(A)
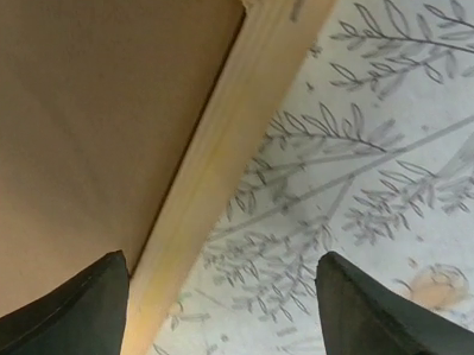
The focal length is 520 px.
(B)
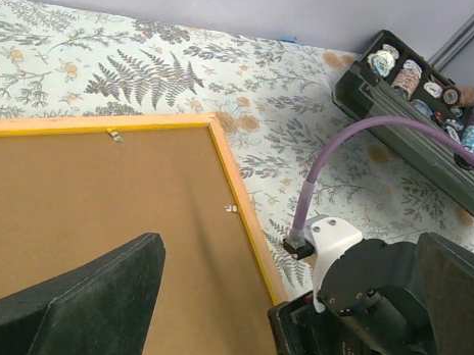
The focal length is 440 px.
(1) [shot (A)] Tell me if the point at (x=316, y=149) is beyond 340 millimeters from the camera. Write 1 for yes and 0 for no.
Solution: 0
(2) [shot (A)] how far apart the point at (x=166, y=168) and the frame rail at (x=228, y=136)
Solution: 21 millimeters
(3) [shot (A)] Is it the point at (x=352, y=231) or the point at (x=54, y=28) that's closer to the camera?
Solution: The point at (x=54, y=28)
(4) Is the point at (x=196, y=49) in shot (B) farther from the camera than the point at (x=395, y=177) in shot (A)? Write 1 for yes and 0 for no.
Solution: 1
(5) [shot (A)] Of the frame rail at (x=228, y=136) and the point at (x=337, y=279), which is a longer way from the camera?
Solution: The frame rail at (x=228, y=136)
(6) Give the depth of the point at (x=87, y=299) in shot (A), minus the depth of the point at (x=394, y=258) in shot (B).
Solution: -150 millimeters
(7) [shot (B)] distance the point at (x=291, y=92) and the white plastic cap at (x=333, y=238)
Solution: 382 millimeters
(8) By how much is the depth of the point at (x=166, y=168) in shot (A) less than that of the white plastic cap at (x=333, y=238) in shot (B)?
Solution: 205 millimeters
